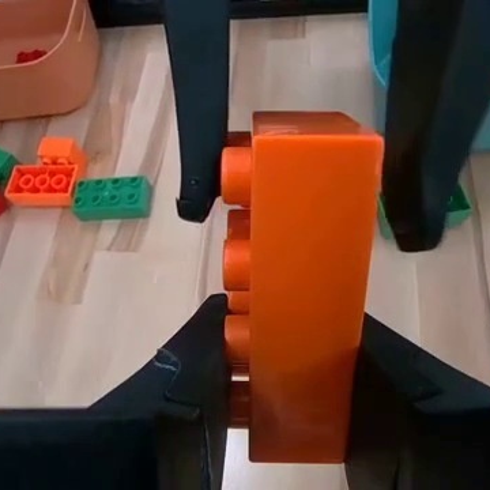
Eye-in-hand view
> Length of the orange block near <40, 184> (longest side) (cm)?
6.2cm
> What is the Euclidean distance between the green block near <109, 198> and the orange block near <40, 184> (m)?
0.076m
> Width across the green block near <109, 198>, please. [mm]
34mm
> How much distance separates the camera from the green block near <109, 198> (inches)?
14.9in
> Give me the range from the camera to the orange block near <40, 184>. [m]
0.402m
